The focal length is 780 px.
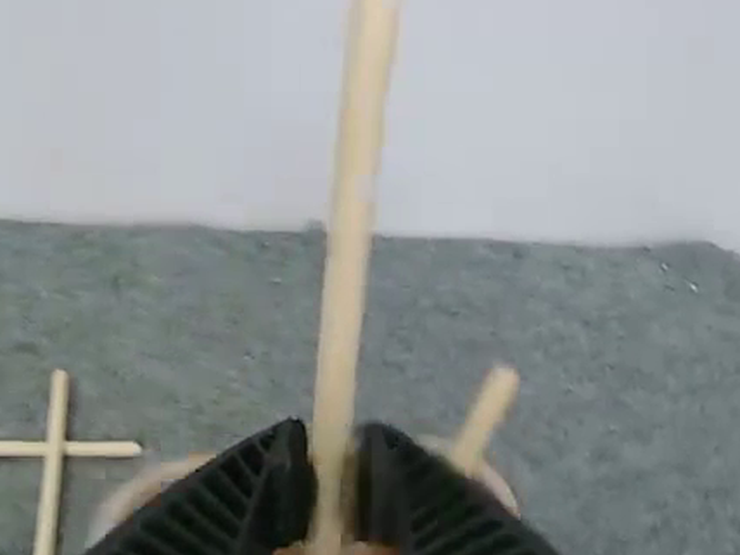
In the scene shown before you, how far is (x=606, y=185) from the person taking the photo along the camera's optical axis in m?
0.516

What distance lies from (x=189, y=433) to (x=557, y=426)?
0.173m

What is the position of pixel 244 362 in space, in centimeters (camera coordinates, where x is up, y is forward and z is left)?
(-4.1, 37.7, 6.0)

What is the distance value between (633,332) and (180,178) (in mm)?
268

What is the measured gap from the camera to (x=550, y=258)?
18.67 inches

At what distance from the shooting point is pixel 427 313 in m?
0.424

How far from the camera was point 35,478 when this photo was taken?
1.026 ft

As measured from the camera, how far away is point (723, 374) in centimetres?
42.6

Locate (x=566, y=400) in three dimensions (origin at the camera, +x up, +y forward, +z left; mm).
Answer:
(-61, 392, -97)

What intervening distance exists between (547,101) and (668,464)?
0.213m

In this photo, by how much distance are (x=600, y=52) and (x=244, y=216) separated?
22.6 cm

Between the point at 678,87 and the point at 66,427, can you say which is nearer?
the point at 66,427

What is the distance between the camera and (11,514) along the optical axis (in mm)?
299

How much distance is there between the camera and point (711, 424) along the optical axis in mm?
398

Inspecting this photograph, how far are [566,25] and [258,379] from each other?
0.251 meters

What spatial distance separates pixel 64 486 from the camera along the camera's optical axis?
1.028ft

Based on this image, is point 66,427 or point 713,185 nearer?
point 66,427

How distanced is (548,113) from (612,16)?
6.3 centimetres

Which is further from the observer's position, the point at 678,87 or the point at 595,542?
the point at 678,87

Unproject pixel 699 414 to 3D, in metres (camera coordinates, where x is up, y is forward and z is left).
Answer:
(-0.069, 0.401, -0.165)

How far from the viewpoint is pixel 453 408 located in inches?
15.01
